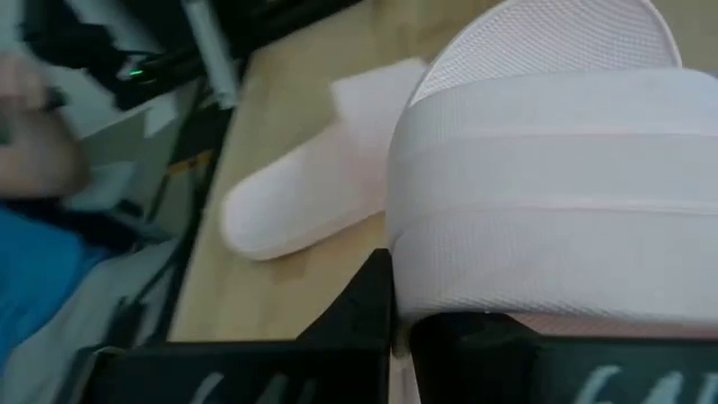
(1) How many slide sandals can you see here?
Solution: Two
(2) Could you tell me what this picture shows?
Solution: A pale slide sandal is held between dark gripper jaws above a light wooden table where a matching one lies, with part of a person in blue at the left.
(3) What's the distance from my viewpoint to the spot at pixel [240, 258]?
Solution: 0.315 m.
(4) For this image, determine the depth of the held slide seen at [539, 202].
Solution: 0.075 m.
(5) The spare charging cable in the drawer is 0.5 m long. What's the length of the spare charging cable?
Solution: The spare charging cable is 0.5 m long.
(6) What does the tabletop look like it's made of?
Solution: It looks like light-coloured wood.
(7) The spot at pixel [655, 274] or the spot at pixel [370, 221]: which one is nearer the camera?
Solution: The spot at pixel [655, 274].
(8) Now find how far the spot at pixel [655, 274] is from the held slide seen at [539, 202].
Solution: 0.024 m.
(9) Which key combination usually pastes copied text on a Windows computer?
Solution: Ctrl+V
